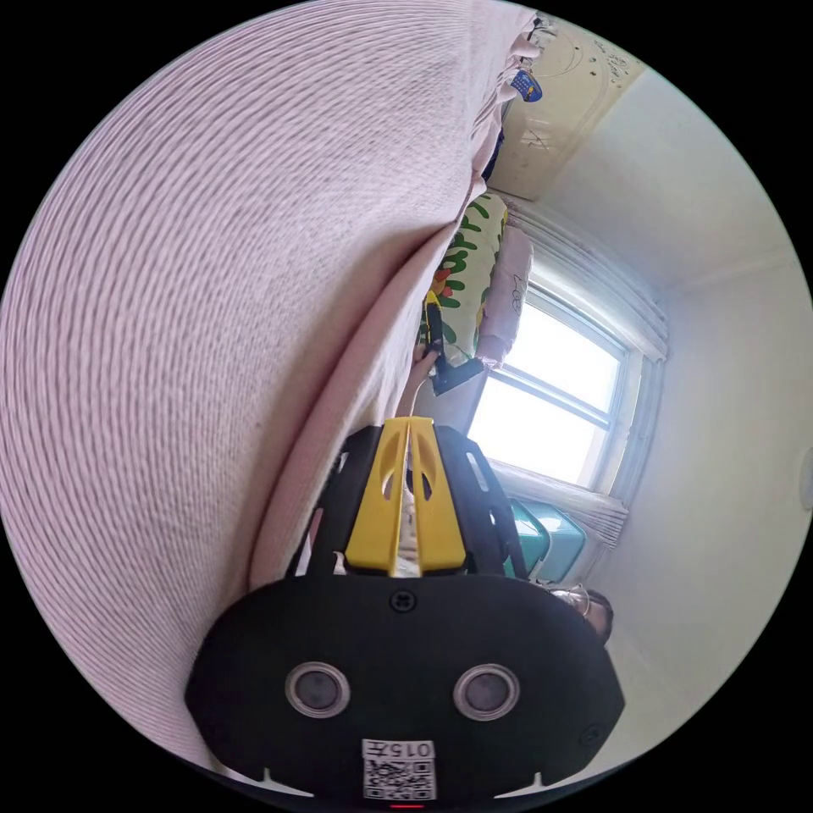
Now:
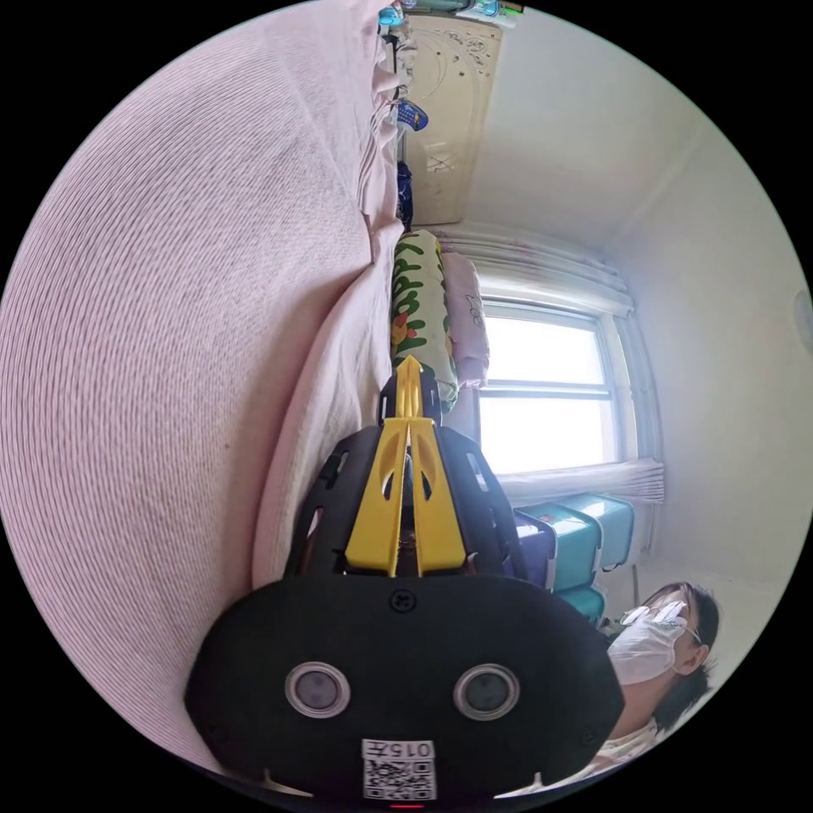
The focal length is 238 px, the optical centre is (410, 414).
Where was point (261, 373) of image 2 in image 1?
[313, 331]
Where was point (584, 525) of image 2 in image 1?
[537, 534]
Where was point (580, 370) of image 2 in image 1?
[592, 391]
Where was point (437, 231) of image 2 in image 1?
[509, 201]
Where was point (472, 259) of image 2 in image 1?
[534, 242]
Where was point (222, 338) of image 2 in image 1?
[280, 283]
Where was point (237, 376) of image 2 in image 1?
[286, 335]
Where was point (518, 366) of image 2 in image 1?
[536, 361]
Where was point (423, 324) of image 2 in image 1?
[462, 287]
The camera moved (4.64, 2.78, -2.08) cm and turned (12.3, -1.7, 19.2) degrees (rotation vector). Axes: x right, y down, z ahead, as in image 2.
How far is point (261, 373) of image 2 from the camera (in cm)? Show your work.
Match in image 1: (313, 331)
Lens distortion: too large to triangulate
Depth by eye ≈ 14.2 cm
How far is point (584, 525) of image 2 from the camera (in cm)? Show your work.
Match in image 1: (537, 534)
Lens distortion: too large to triangulate
Depth by eye ≈ 93.1 cm
